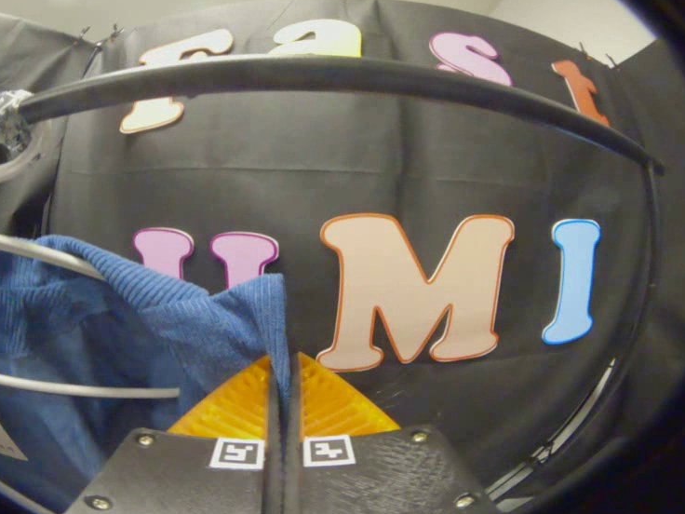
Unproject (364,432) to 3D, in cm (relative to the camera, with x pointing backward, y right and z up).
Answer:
(-8.2, 1.1, -6.5)

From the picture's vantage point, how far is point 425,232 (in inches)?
19.68

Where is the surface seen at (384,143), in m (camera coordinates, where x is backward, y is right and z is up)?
(-0.513, 0.086, 0.233)

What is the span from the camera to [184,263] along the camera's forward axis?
19.85 inches

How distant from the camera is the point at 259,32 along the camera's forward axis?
53.1 cm

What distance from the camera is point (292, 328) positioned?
0.51 m

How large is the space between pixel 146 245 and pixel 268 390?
540 millimetres

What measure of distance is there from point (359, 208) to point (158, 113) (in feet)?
1.71

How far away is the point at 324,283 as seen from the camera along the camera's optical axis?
0.50 meters

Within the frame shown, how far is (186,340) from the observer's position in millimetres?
127

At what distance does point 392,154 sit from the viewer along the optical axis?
0.51 metres

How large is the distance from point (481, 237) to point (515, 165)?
0.645ft

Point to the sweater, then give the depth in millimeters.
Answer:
(58, 328), 116 millimeters

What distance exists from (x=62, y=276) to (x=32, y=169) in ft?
2.28

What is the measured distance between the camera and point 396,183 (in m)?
0.51
